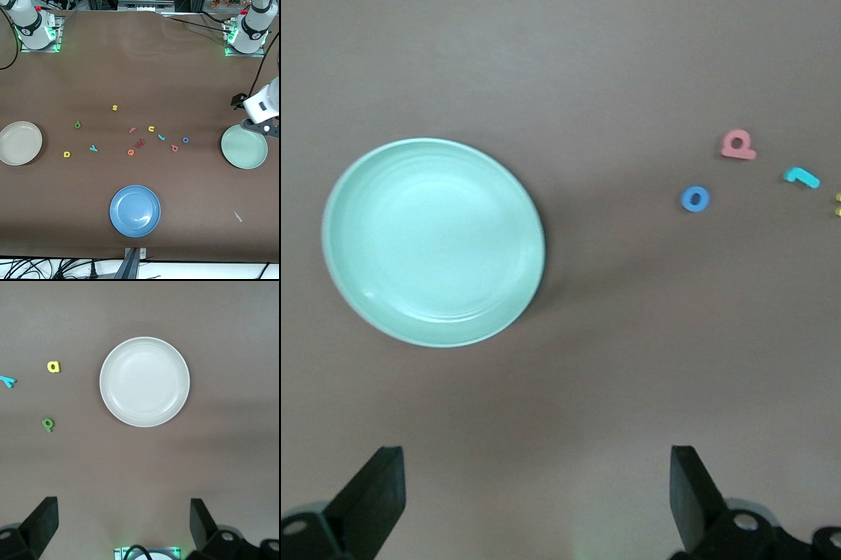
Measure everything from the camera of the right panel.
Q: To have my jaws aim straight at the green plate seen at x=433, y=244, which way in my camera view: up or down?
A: Pointing the TCP at the green plate seen at x=433, y=244 means moving it in the image up.
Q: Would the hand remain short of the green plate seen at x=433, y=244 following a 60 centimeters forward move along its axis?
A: nope
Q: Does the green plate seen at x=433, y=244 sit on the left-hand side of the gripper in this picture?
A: yep
